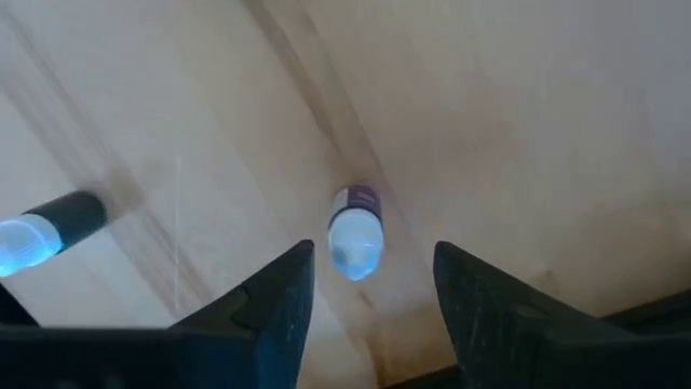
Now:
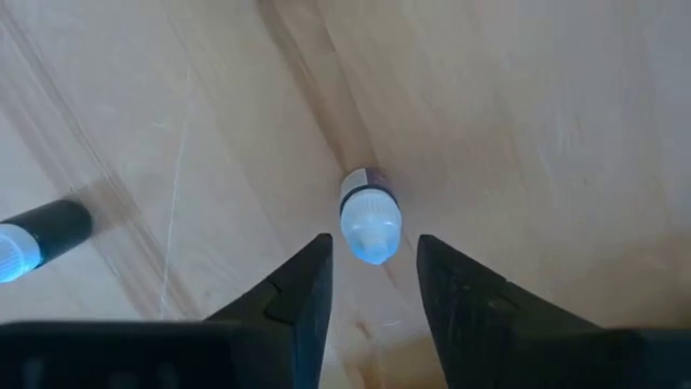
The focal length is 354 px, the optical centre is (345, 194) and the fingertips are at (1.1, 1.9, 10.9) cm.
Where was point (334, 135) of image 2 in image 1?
[327, 123]
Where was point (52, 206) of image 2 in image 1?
[68, 198]
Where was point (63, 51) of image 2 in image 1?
[61, 47]
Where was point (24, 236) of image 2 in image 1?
[45, 224]
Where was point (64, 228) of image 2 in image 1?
[80, 217]
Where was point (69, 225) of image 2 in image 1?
[85, 214]
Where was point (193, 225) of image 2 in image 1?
[199, 210]
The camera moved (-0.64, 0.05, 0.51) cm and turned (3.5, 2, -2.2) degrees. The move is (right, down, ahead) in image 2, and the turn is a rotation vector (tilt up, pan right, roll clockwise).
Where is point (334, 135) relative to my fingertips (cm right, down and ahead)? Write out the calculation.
Same point in image 1: (327, 123)
Lens distortion: small
Corrected for the turn = (327, 123) rotated by (-3.5, -2, 2.2) degrees = (317, 144)
Disparity in x = 317 - 334 = -17 px
Pixels from centre = 317 - 345 = -28 px
Depth = (focal length * move right - pixels from centre * move ahead) / disparity = (354 * (-0.64) - (-28) * 0.51) / (-17) = (-226.56 - (-14.28)) / (-17) = -212.28 / (-17) = 12.5 cm
Right of the camera = (x - centre x) * depth / focal length = (334 - 345) * 12.5 / 354 = -0.4 cm
Down from the camera = (y - centre y) * depth / focal length = (135 - 194) * 12.5 / 354 = -2.1 cm
From the fingertips = (right, down, depth) - fingertips = (-0.4, -2.1, 12.5) - (1.1, 1.9, 10.9) = (-1.5, -4.0, 1.6) cm
If I closed now, would that point be between the fingertips? no
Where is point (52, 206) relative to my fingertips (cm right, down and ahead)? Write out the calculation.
Same point in image 1: (68, 198)
Lens distortion: small
Corrected for the turn = (68, 198) rotated by (-3.5, -2, 2.2) degrees = (47, 209)
Disparity in x = 47 - 52 = -5 px, too small to triangulate
Estimated depth ≈ 12.9 cm
Right of the camera ≈ -10.9 cm
Down from the camera ≈ 0.4 cm
From the fingertips = (right, down, depth) - fingertips = (-10.9, 0.4, 12.9) - (1.1, 1.9, 10.9) = (-12.0, -1.5, 2.0) cm
If I closed now, would that point be between the fingertips? no
